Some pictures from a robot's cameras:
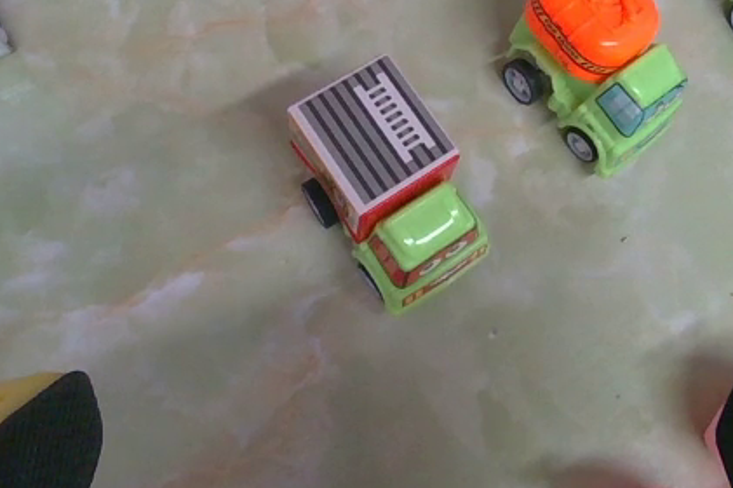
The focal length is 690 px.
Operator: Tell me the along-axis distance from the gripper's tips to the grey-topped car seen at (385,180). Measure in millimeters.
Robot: 52 mm
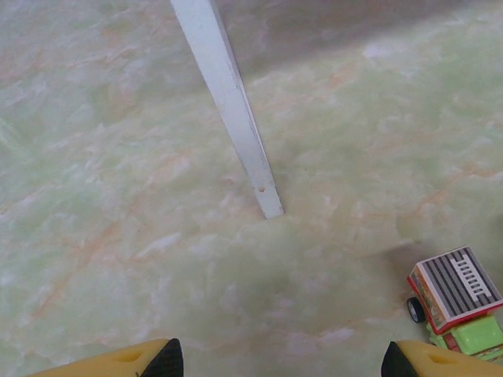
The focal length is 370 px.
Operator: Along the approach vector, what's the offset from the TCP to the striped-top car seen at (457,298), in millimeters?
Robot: 51 mm
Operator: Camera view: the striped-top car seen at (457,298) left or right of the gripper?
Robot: Right
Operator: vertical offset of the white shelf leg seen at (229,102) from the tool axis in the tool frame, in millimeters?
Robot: 43 mm up
